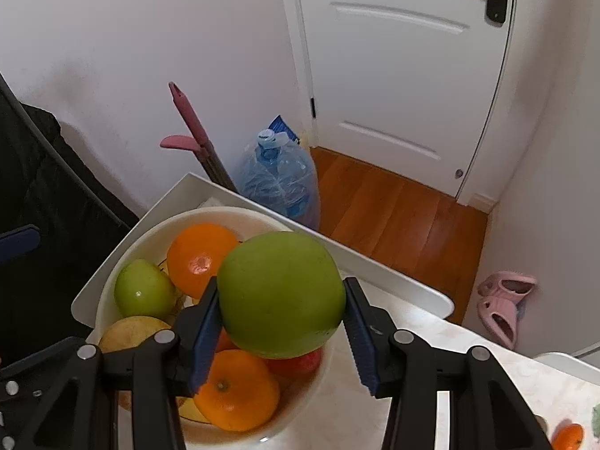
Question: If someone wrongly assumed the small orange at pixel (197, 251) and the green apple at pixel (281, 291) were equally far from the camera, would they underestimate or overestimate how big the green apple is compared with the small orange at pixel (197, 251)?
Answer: overestimate

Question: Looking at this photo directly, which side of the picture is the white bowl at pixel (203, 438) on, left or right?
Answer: left

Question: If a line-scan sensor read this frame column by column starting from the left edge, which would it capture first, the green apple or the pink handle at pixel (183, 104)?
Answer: the pink handle

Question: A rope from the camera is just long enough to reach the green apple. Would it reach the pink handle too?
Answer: no

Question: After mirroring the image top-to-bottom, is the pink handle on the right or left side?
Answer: left

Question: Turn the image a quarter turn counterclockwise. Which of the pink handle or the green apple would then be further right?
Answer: the green apple

